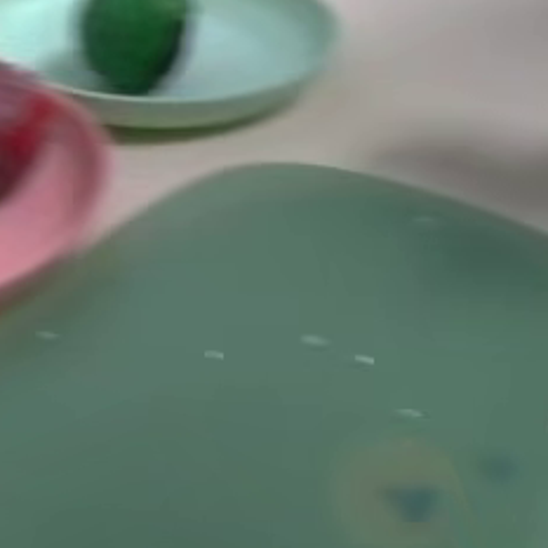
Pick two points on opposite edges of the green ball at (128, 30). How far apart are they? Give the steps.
True size ≈ 4.9 cm
Edge pixels: (81, 19), (182, 44)
Apparent size = sqrt((182 - 81)^2 + (44 - 19)^2) = 104 px
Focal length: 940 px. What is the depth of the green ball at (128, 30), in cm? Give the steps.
Distance = focal length * true size / apparent size = 940 * 4.9 / 104 = 44.3 cm
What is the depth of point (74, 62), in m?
0.477
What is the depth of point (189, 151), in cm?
41.9
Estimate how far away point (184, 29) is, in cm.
44.6
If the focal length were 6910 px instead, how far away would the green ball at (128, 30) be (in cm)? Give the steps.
Distance = focal length * true size / apparent size = 6910 * 4.9 / 104 = 325.6 cm
